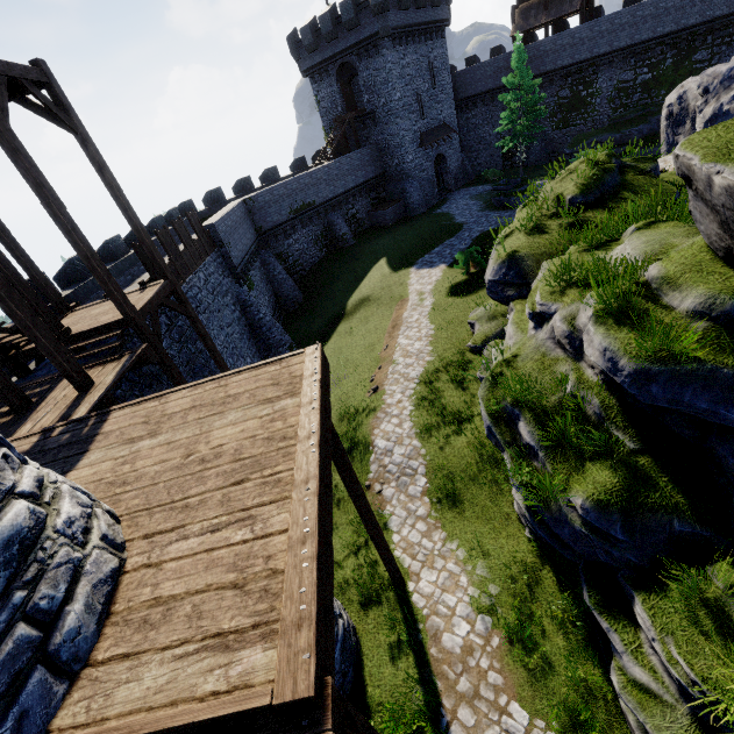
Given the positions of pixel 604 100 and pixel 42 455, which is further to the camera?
pixel 604 100

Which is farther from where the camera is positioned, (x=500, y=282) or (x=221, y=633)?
(x=500, y=282)

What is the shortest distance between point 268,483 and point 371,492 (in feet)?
25.4

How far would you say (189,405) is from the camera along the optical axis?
6.51 metres

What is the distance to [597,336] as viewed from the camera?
244 inches

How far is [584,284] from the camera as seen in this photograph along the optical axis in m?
7.69

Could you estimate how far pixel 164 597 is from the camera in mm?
3604

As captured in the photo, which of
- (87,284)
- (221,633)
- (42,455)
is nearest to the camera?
(221,633)

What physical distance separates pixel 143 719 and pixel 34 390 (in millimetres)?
9916

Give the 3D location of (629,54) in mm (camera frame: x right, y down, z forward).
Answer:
(22712, -27011, 32125)

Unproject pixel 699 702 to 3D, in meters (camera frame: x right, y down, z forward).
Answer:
(3.81, 3.83, 4.22)

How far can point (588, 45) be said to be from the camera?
3309 cm

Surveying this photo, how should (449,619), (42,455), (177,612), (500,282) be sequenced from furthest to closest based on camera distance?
1. (500,282)
2. (449,619)
3. (42,455)
4. (177,612)

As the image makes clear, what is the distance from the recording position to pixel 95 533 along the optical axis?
3998mm

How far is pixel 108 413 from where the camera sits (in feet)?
23.4

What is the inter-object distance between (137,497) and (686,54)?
47.1m

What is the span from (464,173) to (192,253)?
116 feet

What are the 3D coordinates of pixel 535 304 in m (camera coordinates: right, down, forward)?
(3.89, -1.45, 8.56)

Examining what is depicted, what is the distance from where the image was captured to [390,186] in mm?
37664

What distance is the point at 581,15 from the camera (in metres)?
32.9

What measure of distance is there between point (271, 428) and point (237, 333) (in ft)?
53.0

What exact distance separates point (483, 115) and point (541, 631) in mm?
49010
